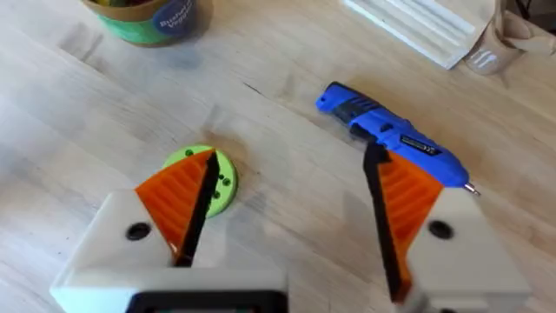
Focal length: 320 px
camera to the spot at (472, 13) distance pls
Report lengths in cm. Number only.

44

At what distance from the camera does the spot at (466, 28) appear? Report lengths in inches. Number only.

17

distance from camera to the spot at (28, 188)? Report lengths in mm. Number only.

395

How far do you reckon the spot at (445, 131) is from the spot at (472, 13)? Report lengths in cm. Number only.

17

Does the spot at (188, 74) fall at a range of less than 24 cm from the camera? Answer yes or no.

no

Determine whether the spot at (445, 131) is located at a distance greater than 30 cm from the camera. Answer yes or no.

yes

